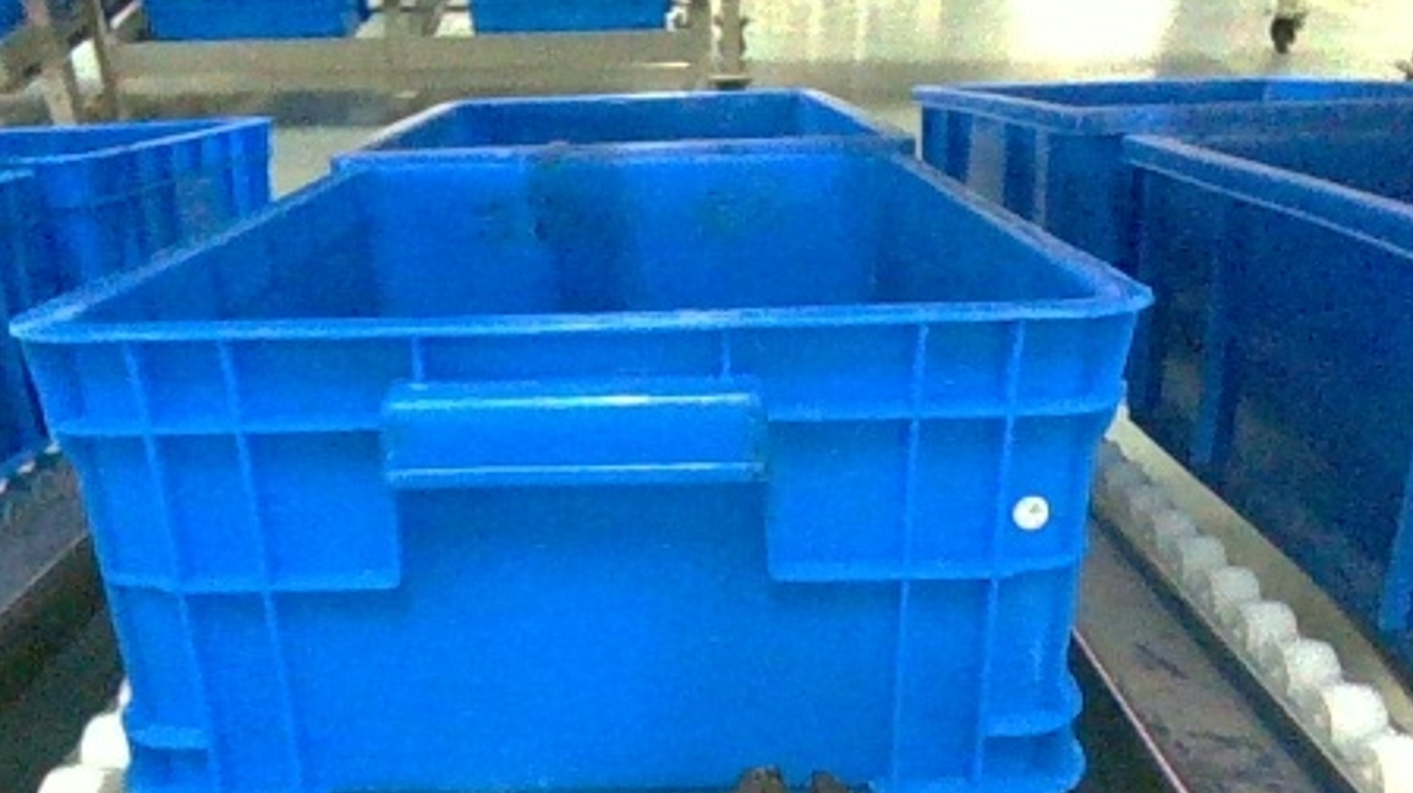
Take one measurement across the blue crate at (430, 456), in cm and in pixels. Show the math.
Actual size ≈ 29.0 cm
Edge pixels: (69, 461), (1095, 448)
Apparent size = sqrt((1095 - 69)^2 + (461 - 448)^2) = 1026 px
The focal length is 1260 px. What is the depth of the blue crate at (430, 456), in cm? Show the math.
Depth = focal length * actual size / apparent size = 1260 * 29.0 / 1026 = 35.6 cm
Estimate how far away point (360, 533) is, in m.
0.365
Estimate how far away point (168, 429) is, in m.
0.349
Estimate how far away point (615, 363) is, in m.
0.341
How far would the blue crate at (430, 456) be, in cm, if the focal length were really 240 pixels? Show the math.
Depth = focal length * actual size / apparent size = 240 * 29.0 / 1026 = 6.8 cm
